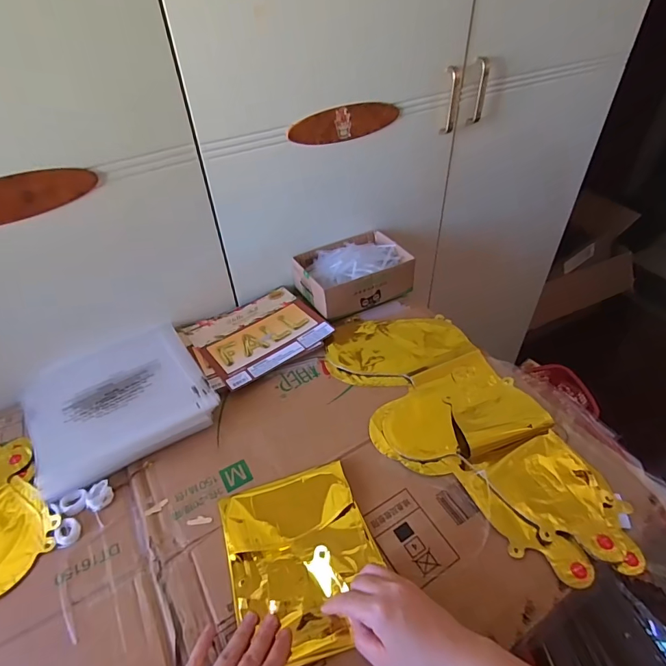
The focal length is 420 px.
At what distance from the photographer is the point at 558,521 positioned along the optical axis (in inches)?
18.04

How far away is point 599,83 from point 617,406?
136.7 centimetres

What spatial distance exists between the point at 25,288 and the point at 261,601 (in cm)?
48.4

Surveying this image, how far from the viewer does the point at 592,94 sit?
0.986m

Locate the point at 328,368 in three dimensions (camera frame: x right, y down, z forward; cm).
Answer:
(-0.7, 5.4, 63.9)

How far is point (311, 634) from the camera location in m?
0.397

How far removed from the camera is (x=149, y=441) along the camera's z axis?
0.532 m

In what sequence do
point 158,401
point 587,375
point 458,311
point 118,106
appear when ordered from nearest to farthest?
point 158,401
point 118,106
point 458,311
point 587,375

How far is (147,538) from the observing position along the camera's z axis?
0.461 metres

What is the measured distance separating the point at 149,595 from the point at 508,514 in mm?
388

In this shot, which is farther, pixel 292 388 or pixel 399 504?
pixel 292 388

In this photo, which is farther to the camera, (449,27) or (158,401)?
(449,27)

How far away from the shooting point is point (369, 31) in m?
0.712

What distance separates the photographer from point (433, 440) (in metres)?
0.536

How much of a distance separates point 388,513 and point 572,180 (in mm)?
1054

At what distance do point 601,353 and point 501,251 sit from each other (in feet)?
2.787

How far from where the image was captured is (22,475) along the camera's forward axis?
512mm

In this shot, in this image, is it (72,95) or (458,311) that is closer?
(72,95)

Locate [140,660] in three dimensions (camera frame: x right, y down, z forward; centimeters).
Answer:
(-17.5, 29.9, 38.1)

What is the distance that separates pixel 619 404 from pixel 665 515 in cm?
158.1

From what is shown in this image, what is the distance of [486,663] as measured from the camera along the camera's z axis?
13.12 inches

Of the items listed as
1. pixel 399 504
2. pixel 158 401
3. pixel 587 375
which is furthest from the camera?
pixel 587 375

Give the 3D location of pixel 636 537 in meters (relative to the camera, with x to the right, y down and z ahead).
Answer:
(0.328, 0.221, 0.451)
